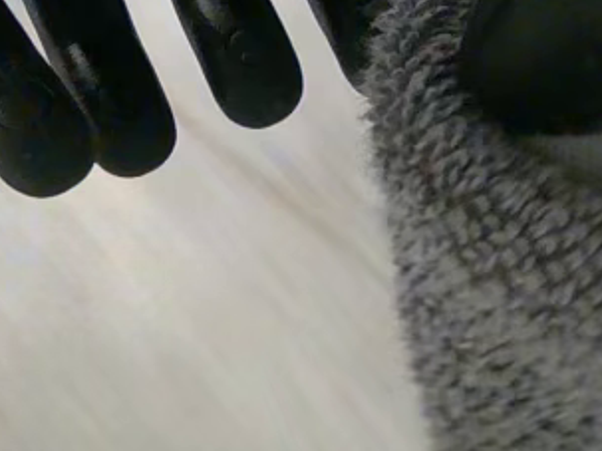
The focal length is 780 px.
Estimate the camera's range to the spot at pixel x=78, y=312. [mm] It's about 539 millimetres away.
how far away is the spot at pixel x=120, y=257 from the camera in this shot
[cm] The camera is 55.1 centimetres from the spot at pixel x=120, y=257.
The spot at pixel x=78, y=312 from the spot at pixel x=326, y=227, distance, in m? roughly 0.183 metres
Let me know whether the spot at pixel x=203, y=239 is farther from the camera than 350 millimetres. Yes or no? Yes
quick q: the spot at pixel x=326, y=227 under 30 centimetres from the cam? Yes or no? No
